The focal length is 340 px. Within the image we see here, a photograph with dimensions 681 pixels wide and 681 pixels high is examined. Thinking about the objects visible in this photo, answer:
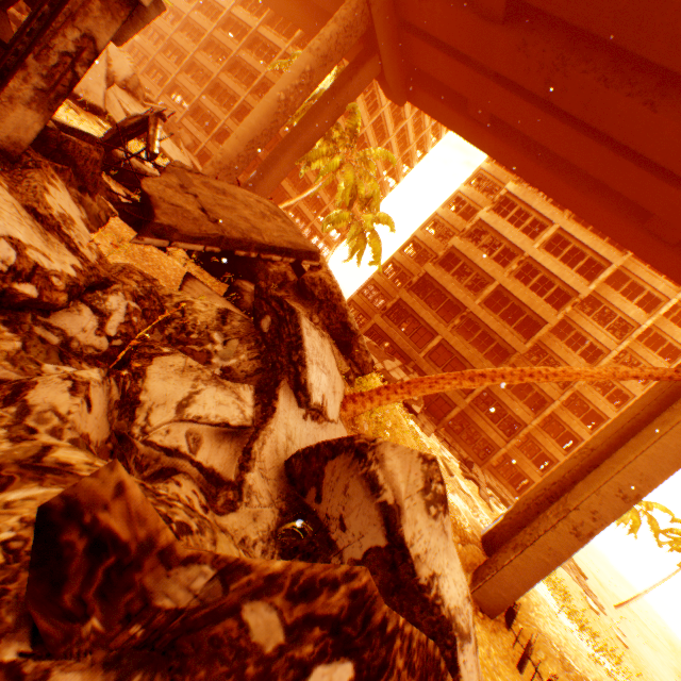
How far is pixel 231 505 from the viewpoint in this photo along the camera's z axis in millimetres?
2625

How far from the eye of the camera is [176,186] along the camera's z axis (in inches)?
236

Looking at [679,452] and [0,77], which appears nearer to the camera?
[0,77]

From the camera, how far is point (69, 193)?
417cm

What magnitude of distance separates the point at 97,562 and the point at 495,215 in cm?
3173

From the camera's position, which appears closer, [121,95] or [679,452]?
[679,452]

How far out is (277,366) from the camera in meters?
3.88

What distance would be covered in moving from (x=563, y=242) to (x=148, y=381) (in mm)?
32546

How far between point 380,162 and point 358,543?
172 feet

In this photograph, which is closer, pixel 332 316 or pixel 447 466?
pixel 332 316

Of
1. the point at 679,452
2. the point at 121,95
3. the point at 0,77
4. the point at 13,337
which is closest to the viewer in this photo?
the point at 13,337

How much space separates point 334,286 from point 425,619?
6953 mm

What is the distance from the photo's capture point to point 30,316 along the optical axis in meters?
2.44

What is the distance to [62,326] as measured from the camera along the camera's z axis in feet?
8.69

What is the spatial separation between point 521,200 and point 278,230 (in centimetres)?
2682

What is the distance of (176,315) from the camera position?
386cm

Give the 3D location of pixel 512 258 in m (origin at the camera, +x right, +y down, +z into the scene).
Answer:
(14.89, -7.14, 29.50)

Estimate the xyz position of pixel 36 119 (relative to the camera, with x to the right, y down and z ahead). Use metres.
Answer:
(-3.08, -2.24, 3.45)

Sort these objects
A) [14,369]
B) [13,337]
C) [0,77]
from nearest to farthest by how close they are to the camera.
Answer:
1. [14,369]
2. [13,337]
3. [0,77]

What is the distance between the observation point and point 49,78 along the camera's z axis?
3301mm

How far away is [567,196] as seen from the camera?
1994 centimetres

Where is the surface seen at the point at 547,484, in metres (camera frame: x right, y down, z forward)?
(9.14, 6.36, 15.03)

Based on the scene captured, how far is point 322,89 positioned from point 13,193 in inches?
1076
